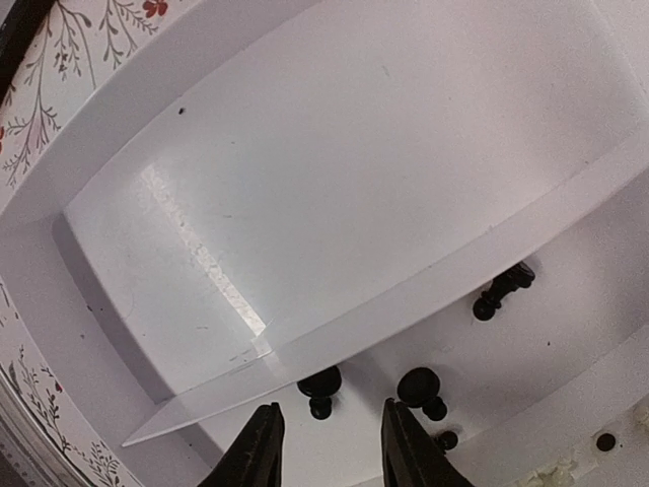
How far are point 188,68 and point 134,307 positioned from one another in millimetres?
97

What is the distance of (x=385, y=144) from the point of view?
10.7cm

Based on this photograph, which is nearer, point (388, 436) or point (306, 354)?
point (388, 436)

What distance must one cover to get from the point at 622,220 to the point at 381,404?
0.120 metres

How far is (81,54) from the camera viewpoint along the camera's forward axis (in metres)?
0.113

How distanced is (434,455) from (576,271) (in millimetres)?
90

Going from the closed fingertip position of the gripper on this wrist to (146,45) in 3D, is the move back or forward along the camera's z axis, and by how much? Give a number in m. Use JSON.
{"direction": "back", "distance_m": 0.019}

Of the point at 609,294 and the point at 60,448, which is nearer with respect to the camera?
the point at 609,294

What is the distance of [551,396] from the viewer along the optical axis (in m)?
0.114

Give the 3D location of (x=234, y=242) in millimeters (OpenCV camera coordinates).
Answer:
(-32, 1, 118)

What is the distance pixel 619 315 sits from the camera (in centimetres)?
10.6

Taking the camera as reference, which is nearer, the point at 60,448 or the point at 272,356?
the point at 272,356

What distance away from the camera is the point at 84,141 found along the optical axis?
9.6 centimetres

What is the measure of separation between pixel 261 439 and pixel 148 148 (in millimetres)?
107

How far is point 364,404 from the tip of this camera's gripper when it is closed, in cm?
3.5

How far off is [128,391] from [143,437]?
31 millimetres

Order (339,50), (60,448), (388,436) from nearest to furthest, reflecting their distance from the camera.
(388,436)
(339,50)
(60,448)

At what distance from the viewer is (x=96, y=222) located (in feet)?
0.408

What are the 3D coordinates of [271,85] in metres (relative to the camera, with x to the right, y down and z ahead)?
(-0.019, -0.052, 0.108)

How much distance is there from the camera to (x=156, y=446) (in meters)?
0.123

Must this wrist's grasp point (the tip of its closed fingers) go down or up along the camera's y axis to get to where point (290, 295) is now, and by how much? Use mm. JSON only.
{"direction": "up", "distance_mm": 33}

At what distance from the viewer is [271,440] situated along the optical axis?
8.0 centimetres

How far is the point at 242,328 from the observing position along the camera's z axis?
0.406 ft

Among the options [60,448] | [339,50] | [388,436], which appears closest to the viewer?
[388,436]

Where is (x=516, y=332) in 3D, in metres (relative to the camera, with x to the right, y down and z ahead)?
(0.071, 0.034, 0.113)

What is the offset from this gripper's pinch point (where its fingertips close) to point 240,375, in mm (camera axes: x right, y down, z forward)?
(-33, -2, 26)

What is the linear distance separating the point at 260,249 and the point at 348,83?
0.207ft
